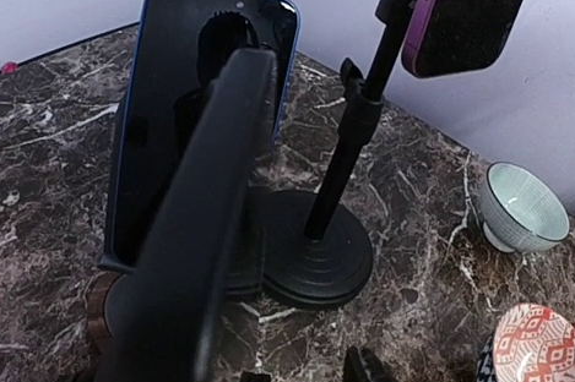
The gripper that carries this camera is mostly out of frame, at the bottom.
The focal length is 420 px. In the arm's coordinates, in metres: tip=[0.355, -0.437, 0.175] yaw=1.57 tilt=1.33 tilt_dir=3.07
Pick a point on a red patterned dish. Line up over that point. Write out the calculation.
Red patterned dish: at (542, 360)
Where the gripper would land: below the picture
Error right in the picture ≈ 0.267 m
Error up in the picture ≈ 0.057 m
Picture right, in the arm's axes = (cos(yaw), sin(yaw)) = (cos(1.57), sin(1.57)) = (0.001, 1.000)
Picture up, in the arm's axes = (-sin(yaw), cos(yaw)) = (-1.000, 0.001)
Move = error right × picture right + error up × picture up = 0.267 × (0.001, 1.000) + 0.057 × (-1.000, 0.001) = (-0.057, 0.267) m
Goal = tip + move = (0.355, -0.437) + (-0.057, 0.267) = (0.298, -0.170) m
Distance to move = √((-0.057)² + 0.267²) = 0.273 m
Lined up already (within 0.02 m)? 0.273 ≥ 0.02, so no
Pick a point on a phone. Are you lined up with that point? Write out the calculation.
Phone: at (196, 22)
Where the gripper would land: below the picture
Error right in the picture ≈ -0.038 m
Error up in the picture ≈ 0.136 m
Picture right, in the arm's axes = (cos(yaw), sin(yaw)) = (cos(1.57), sin(1.57)) = (0.001, 1.000)
Picture up, in the arm's axes = (-sin(yaw), cos(yaw)) = (-1.000, 0.001)
Move = error right × picture right + error up × picture up = -0.038 × (0.001, 1.000) + 0.136 × (-1.000, 0.001) = (-0.136, -0.038) m
Goal = tip + move = (0.355, -0.437) + (-0.136, -0.038) = (0.219, -0.475) m
Distance to move = √((-0.136)² + (-0.038)²) = 0.141 m
Lined up (within 0.02 m)? 0.141 ≥ 0.02, so no
